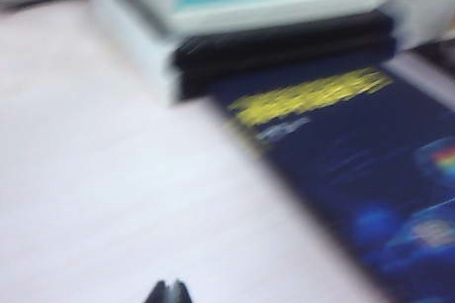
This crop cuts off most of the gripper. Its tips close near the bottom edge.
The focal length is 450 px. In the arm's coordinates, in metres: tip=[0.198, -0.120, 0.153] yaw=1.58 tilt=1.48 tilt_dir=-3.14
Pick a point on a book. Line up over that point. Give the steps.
Book: pixel (405, 175)
Spot straight below the gripper: below the picture
Offset right in the picture: about 0.147 m
Offset up in the picture: about 0.181 m
Picture right, in the arm's axes = (cos(yaw), sin(yaw)) = (cos(1.58), sin(1.58)) = (-0.009, 1.000)
Picture up, in the arm's axes = (-sin(yaw), cos(yaw)) = (-1.000, -0.009)
Move = offset right * picture right + offset up * picture up = 0.147 * (-0.009, 1.000) + 0.181 * (-1.000, -0.009) = (-0.182, 0.145) m
New position = tip + move = (0.198, -0.120) + (-0.182, 0.145) = (0.016, 0.025) m
Length of the move = sqrt((-0.182)^2 + 0.145^2) = 0.233 m
Lined up already (within 0.02 m)? 0.233 >= 0.02, so no
